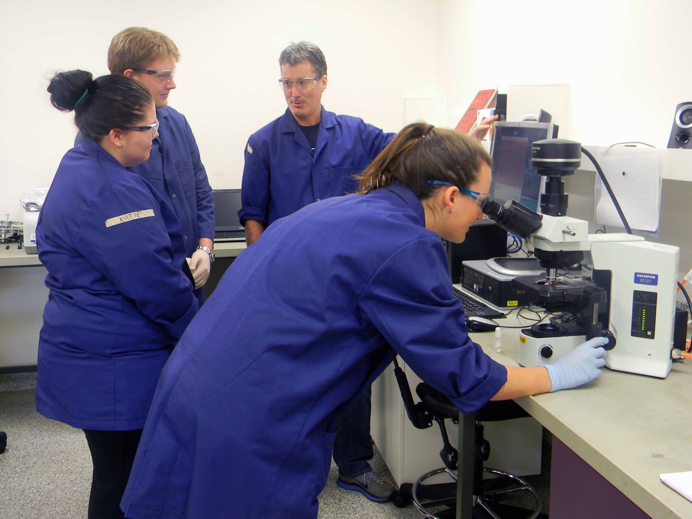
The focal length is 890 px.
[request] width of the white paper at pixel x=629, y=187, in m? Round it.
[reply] Something like 0.2 meters.
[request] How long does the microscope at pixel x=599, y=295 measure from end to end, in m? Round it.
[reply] 0.6 meters end to end.
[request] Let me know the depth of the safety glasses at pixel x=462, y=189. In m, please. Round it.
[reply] Somewhere near 2.0 meters.
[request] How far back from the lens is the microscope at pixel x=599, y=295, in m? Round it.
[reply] Roughly 2.2 meters from the viewpoint.
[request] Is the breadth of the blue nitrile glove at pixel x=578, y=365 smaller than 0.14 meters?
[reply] Yes
